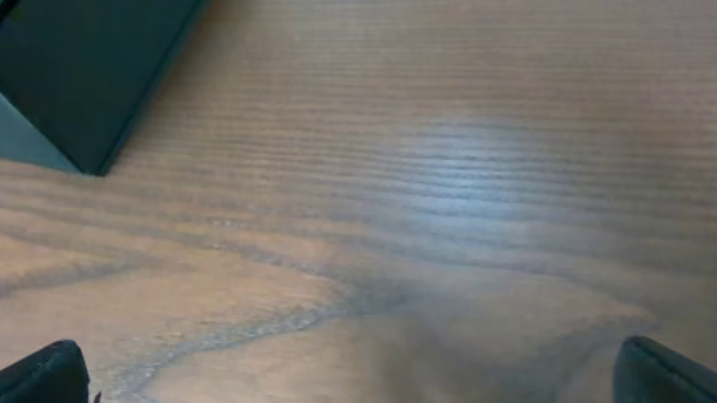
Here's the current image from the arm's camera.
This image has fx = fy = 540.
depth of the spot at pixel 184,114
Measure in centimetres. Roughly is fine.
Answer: 25 centimetres
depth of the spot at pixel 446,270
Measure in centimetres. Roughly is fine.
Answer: 20 centimetres
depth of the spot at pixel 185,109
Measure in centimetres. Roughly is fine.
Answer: 26 centimetres
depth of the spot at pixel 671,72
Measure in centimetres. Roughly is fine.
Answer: 23 centimetres
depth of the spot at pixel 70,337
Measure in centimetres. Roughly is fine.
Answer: 21 centimetres
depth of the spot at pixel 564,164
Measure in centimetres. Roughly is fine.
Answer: 22 centimetres
